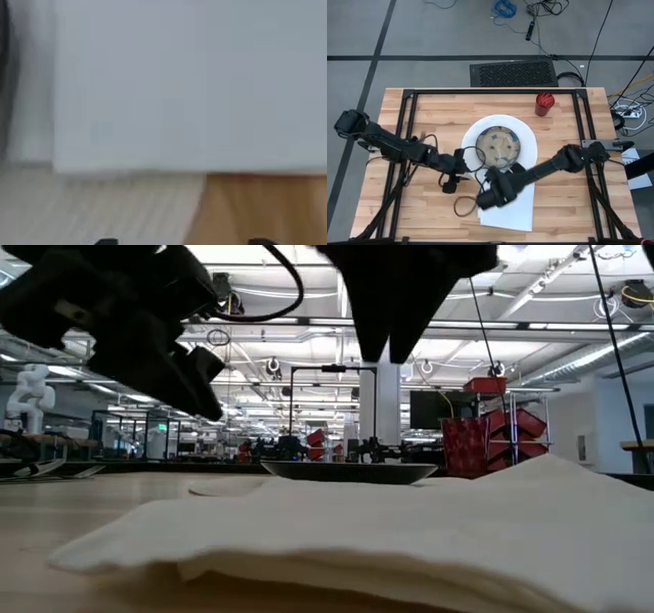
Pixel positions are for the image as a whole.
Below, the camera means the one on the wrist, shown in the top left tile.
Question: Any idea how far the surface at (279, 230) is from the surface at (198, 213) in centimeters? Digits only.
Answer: 3.2

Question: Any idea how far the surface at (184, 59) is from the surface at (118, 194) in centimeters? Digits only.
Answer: 7.4

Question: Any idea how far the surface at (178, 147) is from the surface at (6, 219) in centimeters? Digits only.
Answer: 7.4

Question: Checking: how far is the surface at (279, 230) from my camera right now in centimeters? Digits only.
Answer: 18.2

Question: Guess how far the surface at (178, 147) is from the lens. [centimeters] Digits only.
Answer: 19.7

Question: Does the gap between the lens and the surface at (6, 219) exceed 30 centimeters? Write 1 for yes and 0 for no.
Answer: 0

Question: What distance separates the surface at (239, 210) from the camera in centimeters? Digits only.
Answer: 18.5

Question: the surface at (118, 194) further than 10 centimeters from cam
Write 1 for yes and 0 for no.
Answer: 1

